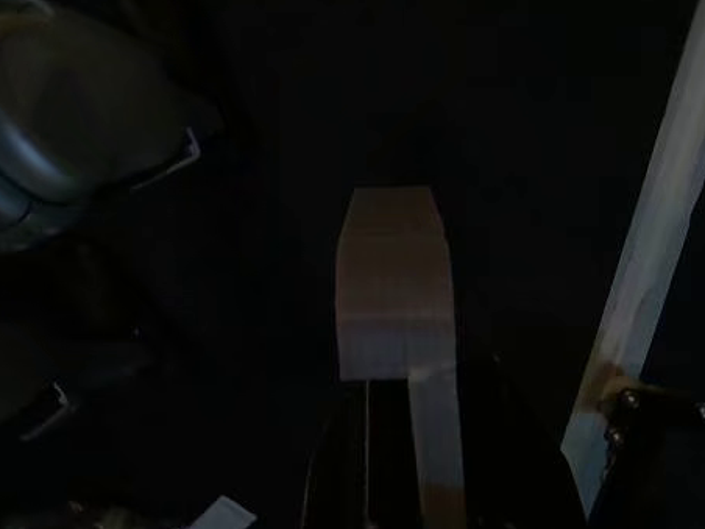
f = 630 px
please estimate depth for pixel (362, 41)
I need it in millimetres. Leave out the unit.
558
please estimate depth for pixel (554, 300)
I need it in millimetres. Leave out the unit.
603
please estimate depth for pixel (314, 105)
I need it in millimetres. Leave out the unit.
580
please estimate depth for pixel (549, 60)
I need it in millimetres. Leave out the unit.
540
please estimate depth for pixel (387, 52)
I need it in millimetres. Leave out the unit.
557
please estimate depth for pixel (629, 124)
I need it in millimetres. Leave out the unit.
545
how far apart pixel (362, 41) and pixel (629, 124)
I need it in millimetres. Leave out the unit.
247
